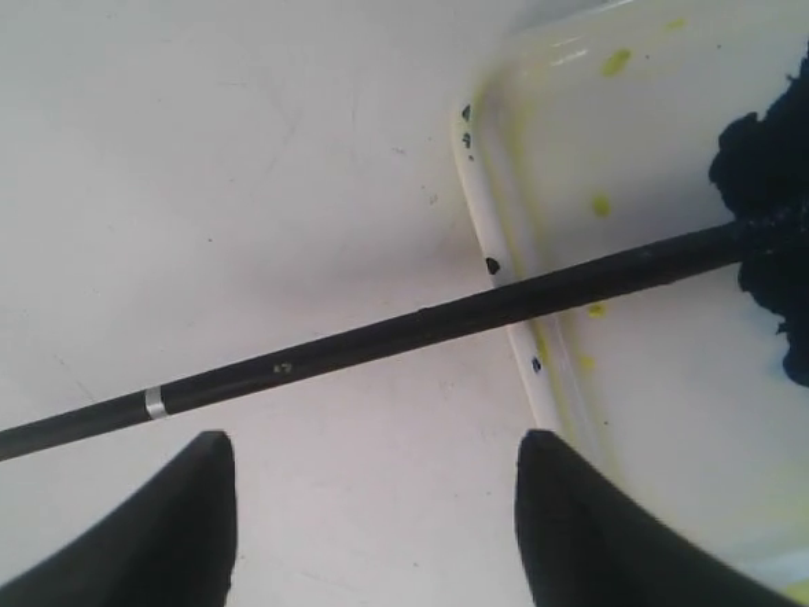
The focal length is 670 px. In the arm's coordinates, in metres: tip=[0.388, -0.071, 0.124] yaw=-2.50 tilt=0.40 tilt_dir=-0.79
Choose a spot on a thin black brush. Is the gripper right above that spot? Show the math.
Thin black brush: pixel (383, 335)
Going straight down, the gripper lands at: (390, 406)
Offset right in the picture ≈ -0.001 m
Offset up in the picture ≈ 0.023 m
Picture right, in the arm's axes = (cos(yaw), sin(yaw)) = (cos(-2.50), sin(-2.50)) = (-0.801, -0.598)
Picture up, in the arm's axes = (-sin(yaw), cos(yaw)) = (0.598, -0.801)
Move = offset right * picture right + offset up * picture up = -0.001 * (-0.801, -0.598) + 0.023 * (0.598, -0.801) = (0.015, -0.018) m
Target = tip + move = (0.388, -0.071) + (0.015, -0.018) = (0.403, -0.089) m
Distance to move = sqrt(0.015^2 + (-0.018)^2) = 0.023 m
Lined up (within 0.02 m)? 0.023 >= 0.02, so no
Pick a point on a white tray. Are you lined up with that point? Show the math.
White tray: pixel (502, 276)
Going straight down, the gripper lands at: (390, 406)
Offset right in the picture ≈ 0.035 m
Offset up in the picture ≈ 0.042 m
Picture right, in the arm's axes = (cos(yaw), sin(yaw)) = (cos(-2.50), sin(-2.50)) = (-0.801, -0.598)
Picture up, in the arm's axes = (-sin(yaw), cos(yaw)) = (0.598, -0.801)
Move = offset right * picture right + offset up * picture up = 0.035 * (-0.801, -0.598) + 0.042 * (0.598, -0.801) = (-0.003, -0.055) m
Target = tip + move = (0.388, -0.071) + (-0.003, -0.055) = (0.385, -0.126) m
Distance to move = sqrt((-0.003)^2 + (-0.055)^2) = 0.055 m
Lined up (within 0.02 m)? 0.055 >= 0.02, so no
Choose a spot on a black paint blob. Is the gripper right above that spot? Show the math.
Black paint blob: pixel (768, 206)
Going straight down, the gripper lands at: (390, 406)
Offset right in the picture ≈ 0.121 m
Offset up in the picture ≈ 0.065 m
Picture right, in the arm's axes = (cos(yaw), sin(yaw)) = (cos(-2.50), sin(-2.50)) = (-0.801, -0.598)
Picture up, in the arm's axes = (-sin(yaw), cos(yaw)) = (0.598, -0.801)
Move = offset right * picture right + offset up * picture up = 0.121 * (-0.801, -0.598) + 0.065 * (0.598, -0.801) = (-0.058, -0.124) m
Target = tip + move = (0.388, -0.071) + (-0.058, -0.124) = (0.330, -0.195) m
Distance to move = sqrt((-0.058)^2 + (-0.124)^2) = 0.137 m
Lined up (within 0.02 m)? 0.137 >= 0.02, so no
